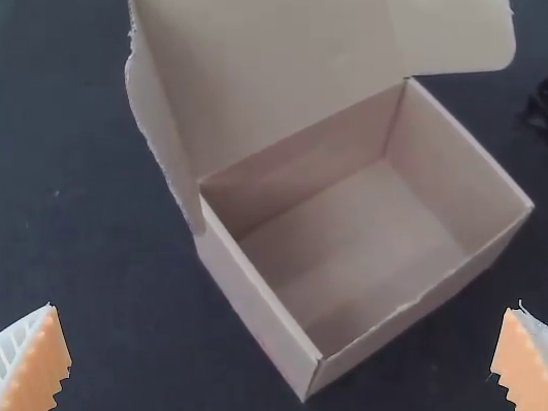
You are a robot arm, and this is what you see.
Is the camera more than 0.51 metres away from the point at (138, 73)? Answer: no
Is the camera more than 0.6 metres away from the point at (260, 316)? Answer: no
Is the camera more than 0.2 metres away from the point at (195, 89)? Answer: yes
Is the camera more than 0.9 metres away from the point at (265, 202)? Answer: no
